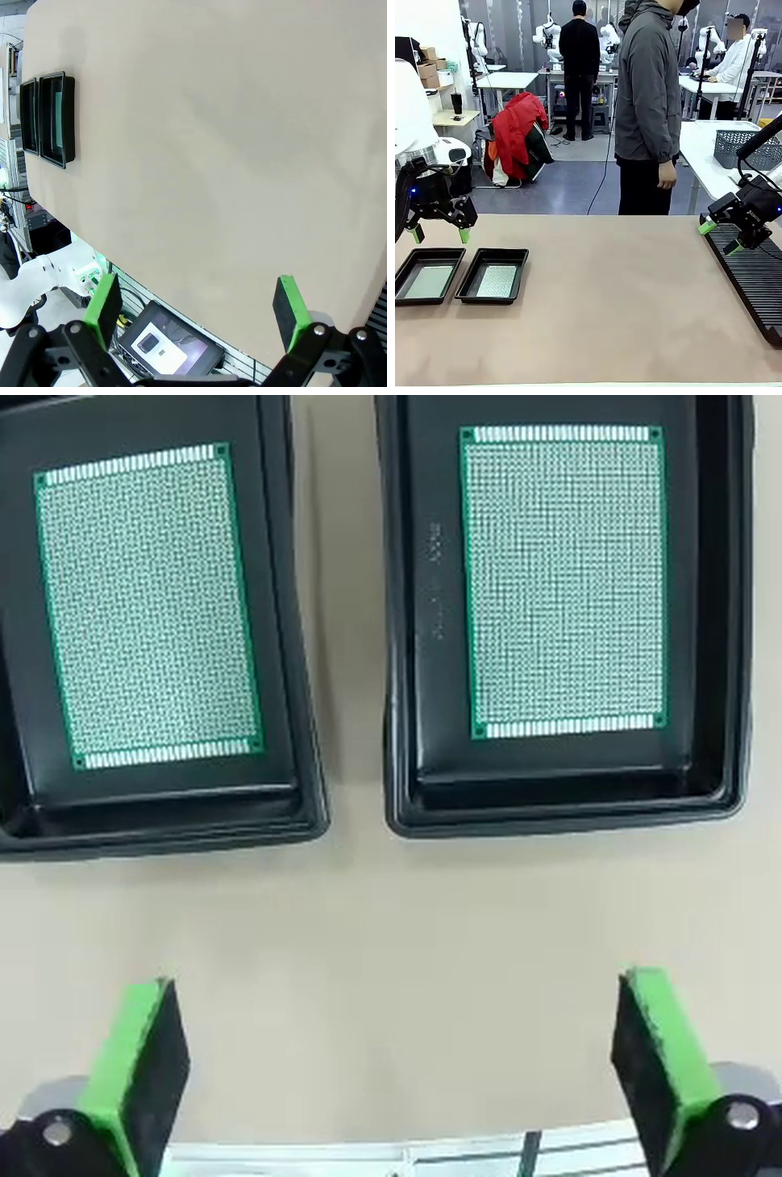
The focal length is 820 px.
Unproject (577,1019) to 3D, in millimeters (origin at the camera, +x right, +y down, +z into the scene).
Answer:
(85, 108, 359)

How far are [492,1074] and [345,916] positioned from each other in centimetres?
10.8

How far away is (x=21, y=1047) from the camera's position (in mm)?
359

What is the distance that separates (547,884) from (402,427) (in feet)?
0.63

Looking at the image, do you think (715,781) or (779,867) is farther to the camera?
(779,867)

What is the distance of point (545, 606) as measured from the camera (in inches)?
11.87

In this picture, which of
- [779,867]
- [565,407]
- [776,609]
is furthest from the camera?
[779,867]

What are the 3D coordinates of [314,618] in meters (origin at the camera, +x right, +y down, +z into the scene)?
(-0.029, -0.063, 0.303)

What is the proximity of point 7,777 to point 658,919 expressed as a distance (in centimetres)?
28.1

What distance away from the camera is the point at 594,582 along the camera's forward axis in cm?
29.9

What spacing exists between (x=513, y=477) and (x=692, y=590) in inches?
3.29

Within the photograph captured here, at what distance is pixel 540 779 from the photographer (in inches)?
12.55

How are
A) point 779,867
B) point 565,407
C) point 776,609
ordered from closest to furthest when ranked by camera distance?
point 565,407 → point 776,609 → point 779,867

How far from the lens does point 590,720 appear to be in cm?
31.6

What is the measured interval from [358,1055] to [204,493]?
0.25 metres

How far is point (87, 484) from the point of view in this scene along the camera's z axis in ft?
0.93

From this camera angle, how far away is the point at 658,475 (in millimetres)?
286

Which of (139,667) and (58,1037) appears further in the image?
(58,1037)

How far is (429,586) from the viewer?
11.72 inches

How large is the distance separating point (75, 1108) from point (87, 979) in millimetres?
259

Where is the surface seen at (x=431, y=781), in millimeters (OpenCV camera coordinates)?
(16, -2, 318)

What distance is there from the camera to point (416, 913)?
340 mm

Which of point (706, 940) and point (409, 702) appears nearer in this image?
point (409, 702)
